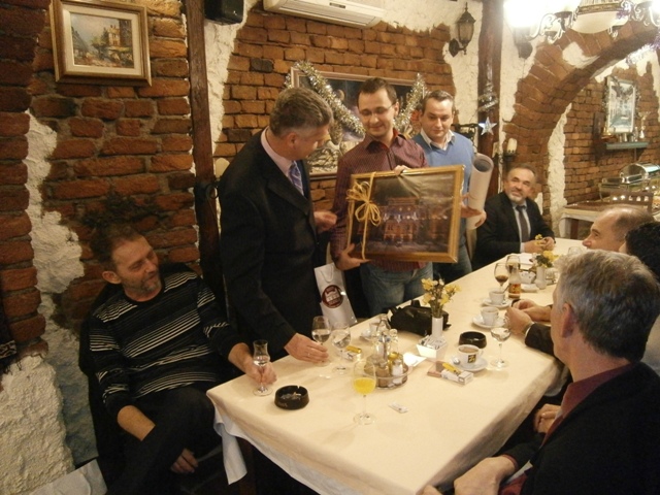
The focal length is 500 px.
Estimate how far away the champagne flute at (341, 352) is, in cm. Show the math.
Opposite edges: (340, 328), (340, 374)
True size ≈ 15.6 cm
Size in pixels = 374 - 328 = 46 px
Distance = focal length * true size / size in pixels = 500 * 15.6 / 46 = 169.6 cm
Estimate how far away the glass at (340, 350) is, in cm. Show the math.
Opposite edges: (340, 328), (340, 374)
True size ≈ 15.6 cm
Size in pixels = 374 - 328 = 46 px
Distance = focal length * true size / size in pixels = 500 * 15.6 / 46 = 169.6 cm
